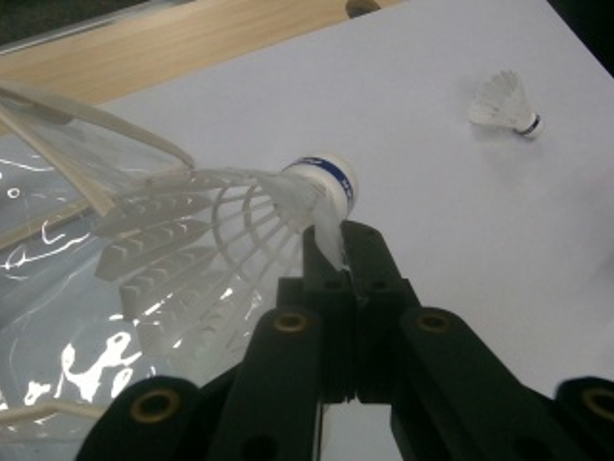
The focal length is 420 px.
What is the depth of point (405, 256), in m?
0.404
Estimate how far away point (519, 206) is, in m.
0.450
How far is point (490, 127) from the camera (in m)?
0.479
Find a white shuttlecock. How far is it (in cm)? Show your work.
Pixel: (499, 110)
Edges: (504, 125), (517, 76)
Size in the image = sqrt((517 - 504)**2 + (125 - 76)**2) = 51 px
Physical size ~ 5.2 cm
Depth = focal length * physical size / size in the image = 420 * 5.2 / 51 = 42.8 cm
